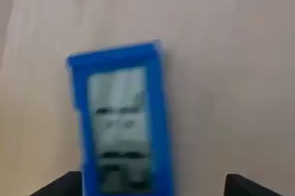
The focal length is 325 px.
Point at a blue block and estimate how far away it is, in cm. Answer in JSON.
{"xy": [121, 146], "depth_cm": 12.1}
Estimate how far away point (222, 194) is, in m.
0.12
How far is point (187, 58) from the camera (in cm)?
12.6
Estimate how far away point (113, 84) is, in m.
0.12
